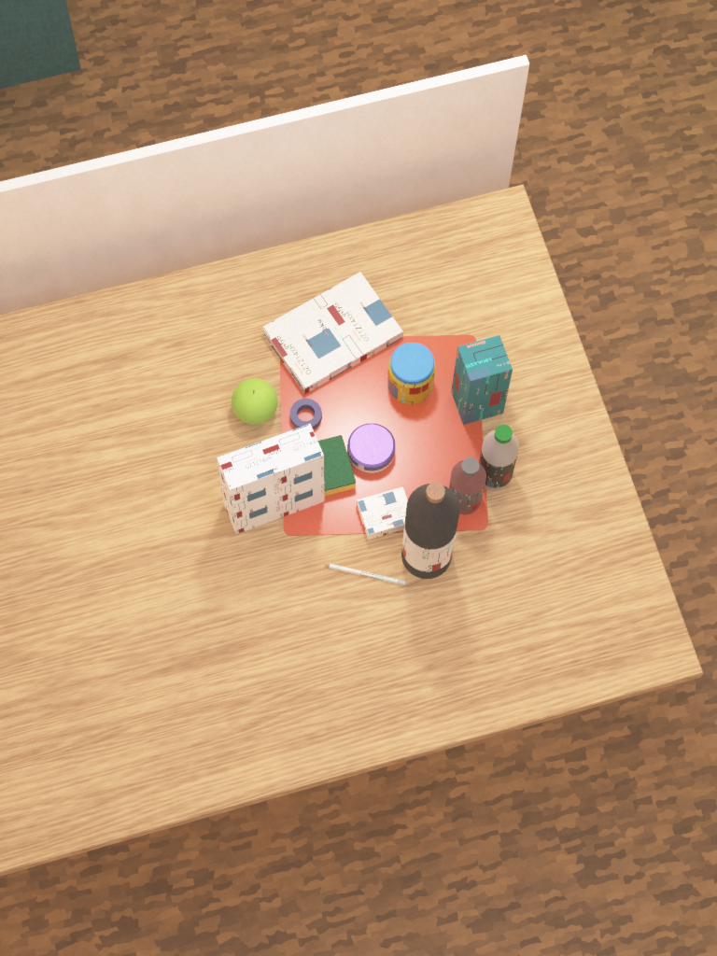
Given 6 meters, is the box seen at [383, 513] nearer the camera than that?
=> Yes.
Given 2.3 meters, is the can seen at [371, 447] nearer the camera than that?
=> No.
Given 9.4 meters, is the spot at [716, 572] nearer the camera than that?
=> Yes.
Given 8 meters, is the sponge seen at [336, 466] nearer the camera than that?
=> Yes.
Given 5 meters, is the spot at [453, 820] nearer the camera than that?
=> Yes.
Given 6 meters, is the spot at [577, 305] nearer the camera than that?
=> Yes.
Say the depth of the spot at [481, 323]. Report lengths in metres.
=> 3.46 meters.
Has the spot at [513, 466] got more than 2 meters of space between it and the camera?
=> Yes.
